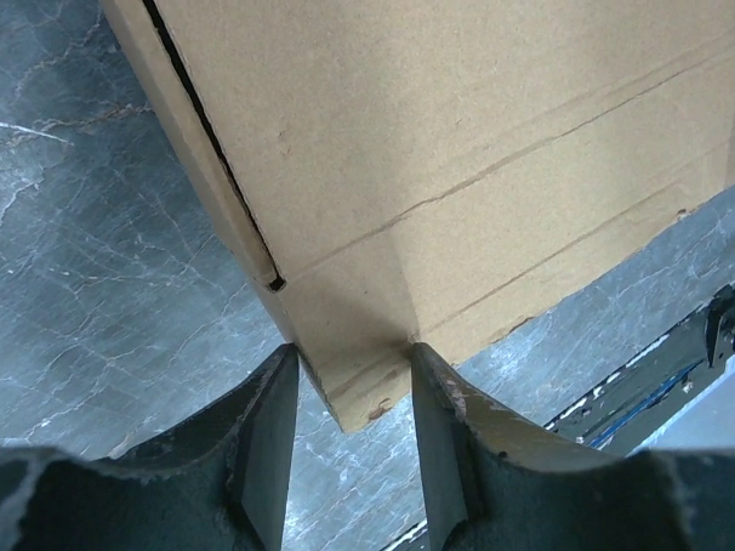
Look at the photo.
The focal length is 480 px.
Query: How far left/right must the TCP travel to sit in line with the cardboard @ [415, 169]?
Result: 1.8 cm right.
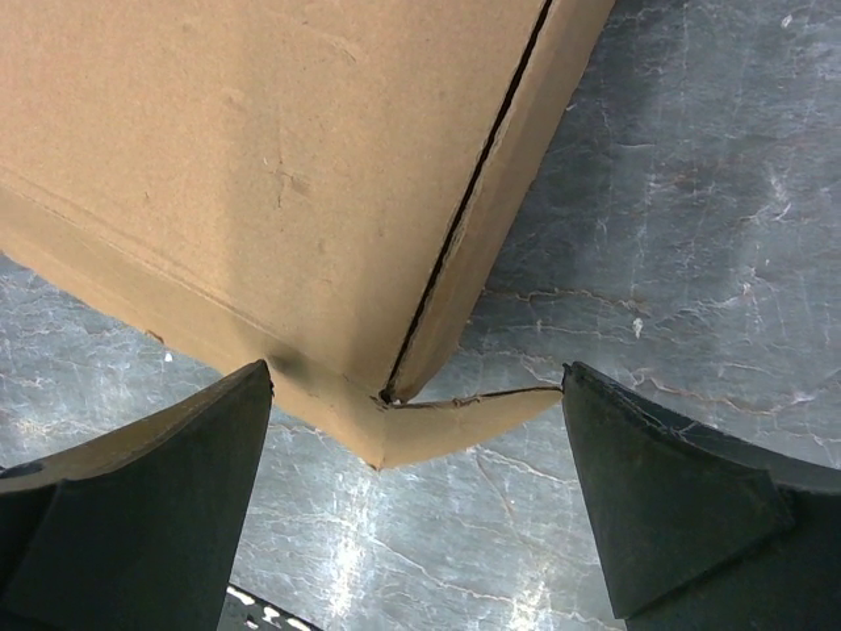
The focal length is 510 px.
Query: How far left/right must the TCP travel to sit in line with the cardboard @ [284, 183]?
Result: 3.0 cm left.
